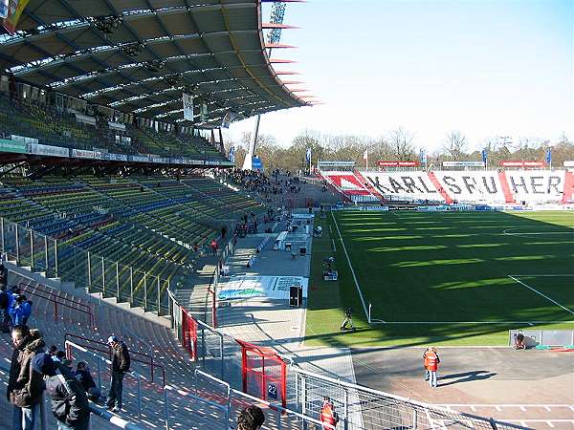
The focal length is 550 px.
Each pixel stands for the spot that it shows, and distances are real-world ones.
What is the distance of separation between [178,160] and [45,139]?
22.8 meters

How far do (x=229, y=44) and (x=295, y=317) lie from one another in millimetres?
17446

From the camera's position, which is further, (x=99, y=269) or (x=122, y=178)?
(x=122, y=178)

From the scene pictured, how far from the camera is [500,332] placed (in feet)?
69.7

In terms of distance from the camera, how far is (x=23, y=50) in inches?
1051

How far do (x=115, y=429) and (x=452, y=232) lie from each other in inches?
1865

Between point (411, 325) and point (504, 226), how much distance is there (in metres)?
39.3

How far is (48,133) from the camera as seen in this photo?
2942cm

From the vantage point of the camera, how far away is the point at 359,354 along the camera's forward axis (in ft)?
62.1

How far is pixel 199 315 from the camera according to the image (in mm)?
22844

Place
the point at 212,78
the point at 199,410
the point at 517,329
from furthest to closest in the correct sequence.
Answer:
the point at 212,78 > the point at 517,329 > the point at 199,410

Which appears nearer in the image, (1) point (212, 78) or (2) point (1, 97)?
(2) point (1, 97)

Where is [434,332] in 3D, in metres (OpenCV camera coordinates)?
(5.76, 4.56, 21.44)

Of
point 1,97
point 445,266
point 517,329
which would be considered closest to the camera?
point 517,329

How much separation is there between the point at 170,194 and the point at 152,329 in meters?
28.9

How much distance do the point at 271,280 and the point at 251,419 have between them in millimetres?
25633

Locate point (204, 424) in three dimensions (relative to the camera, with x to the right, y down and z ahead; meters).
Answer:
(-1.63, 4.13, 10.84)

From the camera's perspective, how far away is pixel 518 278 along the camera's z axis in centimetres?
3125

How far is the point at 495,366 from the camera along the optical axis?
17.7 metres

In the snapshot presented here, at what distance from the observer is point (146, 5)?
2483 cm

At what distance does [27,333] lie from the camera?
6.58 m

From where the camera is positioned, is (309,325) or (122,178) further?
(122,178)

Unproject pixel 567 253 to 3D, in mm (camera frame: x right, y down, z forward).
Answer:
(20129, 2778, 39469)
